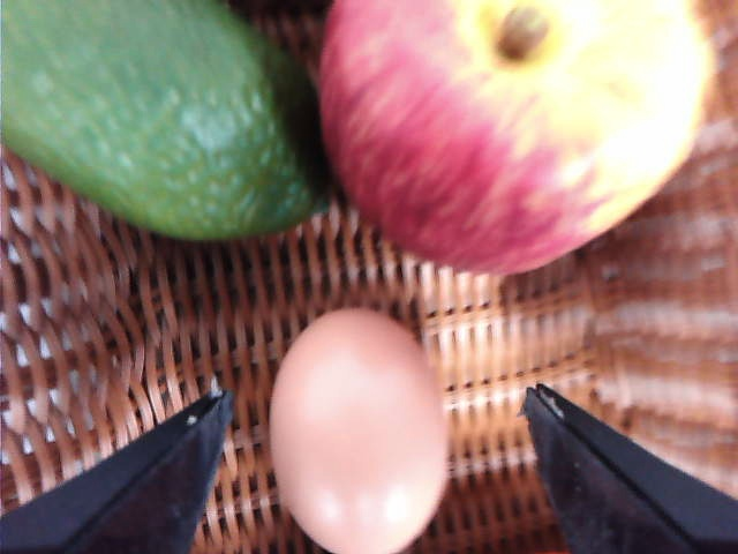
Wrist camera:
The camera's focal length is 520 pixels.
straight-line distance the spot at pixel x=716, y=287 to the green avocado located at x=151, y=115 (mm) ... 124
Euclidean the pale egg located at x=359, y=433–the red-yellow apple located at x=507, y=128 (mm) ... 72
depth of the red-yellow apple located at x=507, y=128 (mm) ... 79
the pale egg located at x=359, y=433 camera depth (mm) ... 115
relative depth the spot at pixel x=271, y=257 wrt the spot at pixel x=381, y=330 (mm) ... 25
camera proximity the wicker basket located at x=174, y=324 vs the green avocado located at x=151, y=115 ... green avocado
